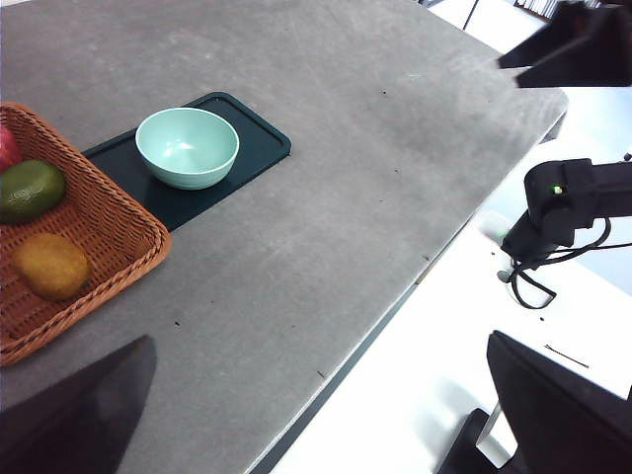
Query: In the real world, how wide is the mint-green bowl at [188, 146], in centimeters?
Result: around 12.0 cm
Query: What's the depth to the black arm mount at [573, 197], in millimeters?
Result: around 509 mm
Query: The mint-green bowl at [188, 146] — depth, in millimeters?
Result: around 608 mm
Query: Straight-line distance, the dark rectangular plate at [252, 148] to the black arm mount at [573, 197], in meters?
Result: around 0.417 m
